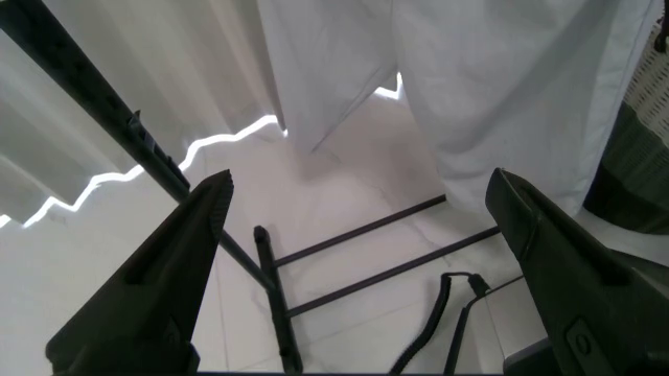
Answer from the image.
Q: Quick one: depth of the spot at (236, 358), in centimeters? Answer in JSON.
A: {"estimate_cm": 79.6}
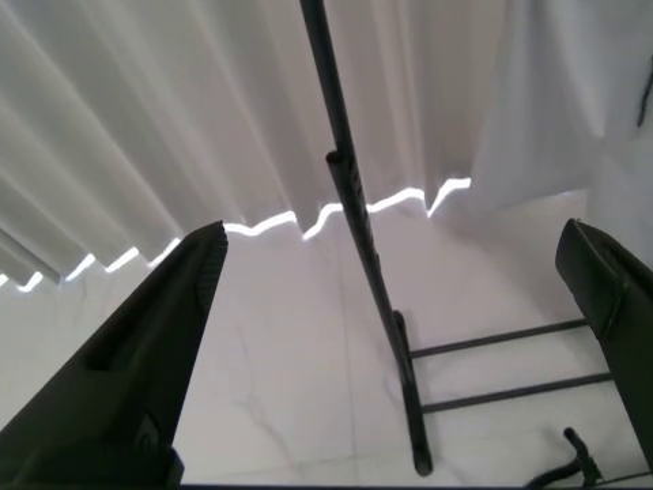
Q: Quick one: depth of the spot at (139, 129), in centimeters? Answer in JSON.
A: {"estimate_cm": 120.3}
